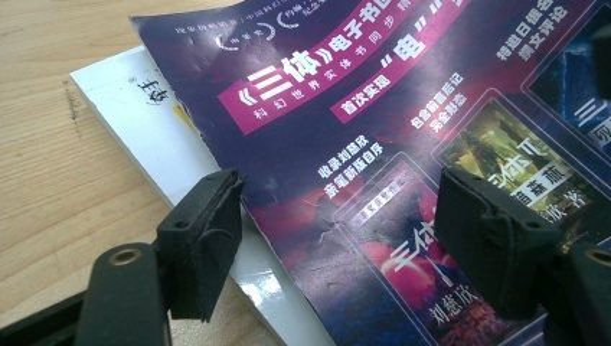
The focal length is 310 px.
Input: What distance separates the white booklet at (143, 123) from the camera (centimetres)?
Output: 12.7 cm
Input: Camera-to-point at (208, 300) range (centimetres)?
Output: 7.3 cm
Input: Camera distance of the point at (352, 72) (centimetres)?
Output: 14.6 cm
